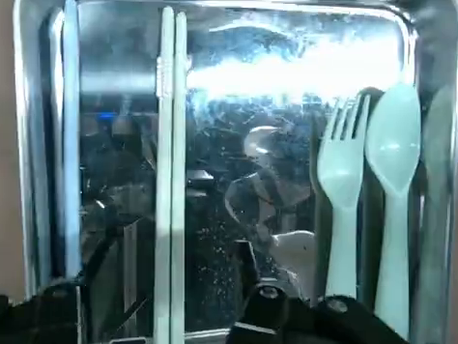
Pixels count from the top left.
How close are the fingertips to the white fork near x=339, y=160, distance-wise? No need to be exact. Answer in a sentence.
Measured from the fingertips, the white fork near x=339, y=160 is 0.09 metres away.
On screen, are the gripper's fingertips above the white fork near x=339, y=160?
No.
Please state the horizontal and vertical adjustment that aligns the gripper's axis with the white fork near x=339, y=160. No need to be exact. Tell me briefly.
Go 0.08 metres right and 0.04 metres up.
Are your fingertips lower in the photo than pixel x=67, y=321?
No.
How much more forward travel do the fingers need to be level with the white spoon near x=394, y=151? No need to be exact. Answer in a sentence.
Along where the gripper points, the separation between its tips and the white spoon near x=394, y=151 is 0.04 metres.
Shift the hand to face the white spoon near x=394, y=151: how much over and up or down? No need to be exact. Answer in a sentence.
The sideways and vertical offset from the gripper's axis to the white spoon near x=394, y=151 is 0.11 metres right and 0.04 metres up.
